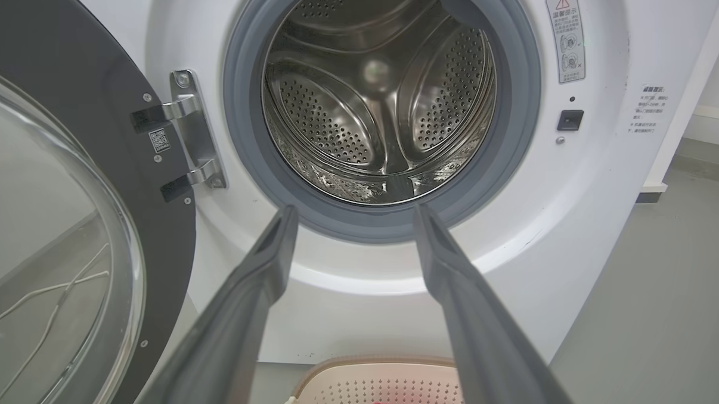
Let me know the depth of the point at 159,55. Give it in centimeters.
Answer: 29.8 centimeters
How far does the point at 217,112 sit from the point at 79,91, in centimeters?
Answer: 12.9 centimeters
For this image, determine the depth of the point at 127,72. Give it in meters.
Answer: 0.249 meters
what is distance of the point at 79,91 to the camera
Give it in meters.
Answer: 0.218 meters
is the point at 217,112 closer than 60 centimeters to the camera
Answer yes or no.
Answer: yes
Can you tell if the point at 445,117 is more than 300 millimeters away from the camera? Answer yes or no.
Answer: yes
